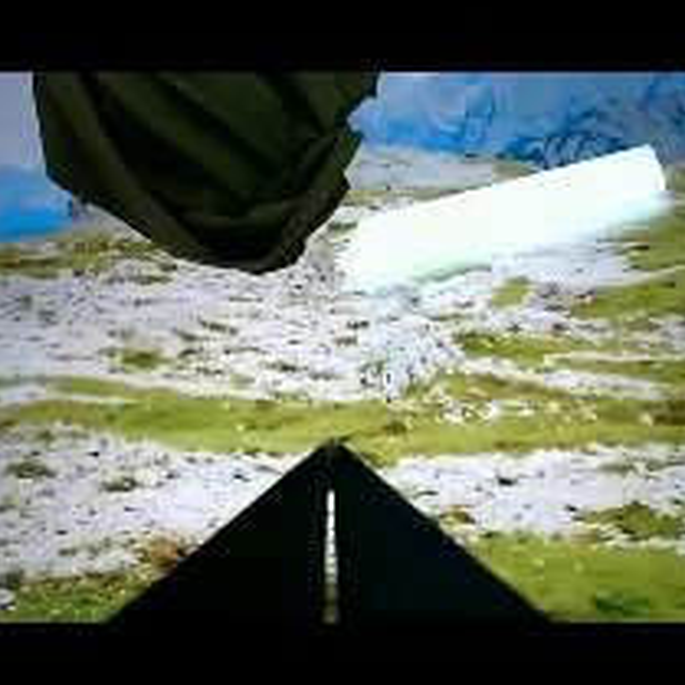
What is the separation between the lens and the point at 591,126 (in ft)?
1.881

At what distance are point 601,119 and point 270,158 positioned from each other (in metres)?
0.240

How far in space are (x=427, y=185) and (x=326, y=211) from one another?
9.5 cm

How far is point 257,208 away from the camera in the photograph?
1.680 ft

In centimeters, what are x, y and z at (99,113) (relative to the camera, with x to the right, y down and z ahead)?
(-15.7, -14.9, 50.7)

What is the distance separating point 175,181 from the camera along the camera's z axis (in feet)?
1.711

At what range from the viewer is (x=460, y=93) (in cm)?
57.4

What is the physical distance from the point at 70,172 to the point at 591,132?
36.6cm

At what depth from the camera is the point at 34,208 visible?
565 mm

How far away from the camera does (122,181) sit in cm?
50.9

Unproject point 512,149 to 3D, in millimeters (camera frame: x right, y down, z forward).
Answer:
(124, -141, 583)

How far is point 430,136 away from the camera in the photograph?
0.586 m

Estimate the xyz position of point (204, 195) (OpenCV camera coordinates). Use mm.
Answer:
(-91, -98, 521)

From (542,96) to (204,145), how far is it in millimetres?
243

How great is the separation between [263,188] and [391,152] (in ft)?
0.387

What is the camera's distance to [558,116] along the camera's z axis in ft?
1.884

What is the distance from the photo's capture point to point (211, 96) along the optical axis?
19.75 inches

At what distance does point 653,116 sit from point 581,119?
1.91 inches
